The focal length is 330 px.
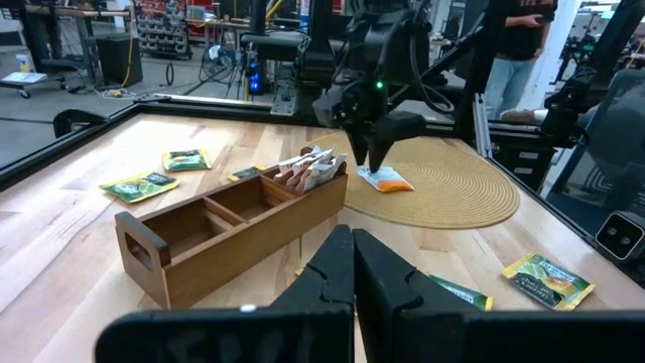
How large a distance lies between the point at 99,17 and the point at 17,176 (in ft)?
12.479

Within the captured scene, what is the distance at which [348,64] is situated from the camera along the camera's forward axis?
0.446m

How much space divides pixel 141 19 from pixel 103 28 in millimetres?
399

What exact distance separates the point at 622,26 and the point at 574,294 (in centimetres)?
73.9

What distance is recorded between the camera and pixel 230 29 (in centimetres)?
338.9

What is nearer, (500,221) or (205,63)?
(500,221)

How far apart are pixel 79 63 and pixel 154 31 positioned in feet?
2.762

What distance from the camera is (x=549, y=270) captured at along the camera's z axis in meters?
0.342

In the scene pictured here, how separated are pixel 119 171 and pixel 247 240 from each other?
0.919 feet

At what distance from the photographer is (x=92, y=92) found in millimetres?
3381

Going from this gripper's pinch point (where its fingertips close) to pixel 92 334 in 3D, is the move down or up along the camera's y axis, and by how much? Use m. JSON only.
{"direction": "down", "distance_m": 0.089}

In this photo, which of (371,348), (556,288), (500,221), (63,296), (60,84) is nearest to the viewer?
(371,348)

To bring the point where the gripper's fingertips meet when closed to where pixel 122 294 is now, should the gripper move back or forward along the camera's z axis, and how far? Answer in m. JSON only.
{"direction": "forward", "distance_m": 0.160}

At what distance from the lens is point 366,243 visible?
0.297 ft

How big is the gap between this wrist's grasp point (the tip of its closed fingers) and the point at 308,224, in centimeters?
26.5

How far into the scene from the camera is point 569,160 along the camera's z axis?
0.842 m

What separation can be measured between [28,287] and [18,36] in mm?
4244

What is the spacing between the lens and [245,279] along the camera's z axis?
0.299 meters

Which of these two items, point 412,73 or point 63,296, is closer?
point 63,296

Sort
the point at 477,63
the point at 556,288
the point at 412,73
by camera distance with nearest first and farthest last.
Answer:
1. the point at 556,288
2. the point at 412,73
3. the point at 477,63

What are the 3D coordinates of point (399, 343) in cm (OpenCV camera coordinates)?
(1.4, 2.9, 6.0)

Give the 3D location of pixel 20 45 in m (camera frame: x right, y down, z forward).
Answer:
(-2.980, -1.366, 3.168)

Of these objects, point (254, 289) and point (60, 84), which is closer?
point (254, 289)

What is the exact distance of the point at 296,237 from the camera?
14.15 inches

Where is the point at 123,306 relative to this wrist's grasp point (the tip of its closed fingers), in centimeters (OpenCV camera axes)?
(-17.2, 7.8, 15.0)

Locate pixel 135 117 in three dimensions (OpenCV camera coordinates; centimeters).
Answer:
(-39.4, -14.1, 67.3)

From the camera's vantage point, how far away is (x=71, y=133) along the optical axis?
20.91 inches
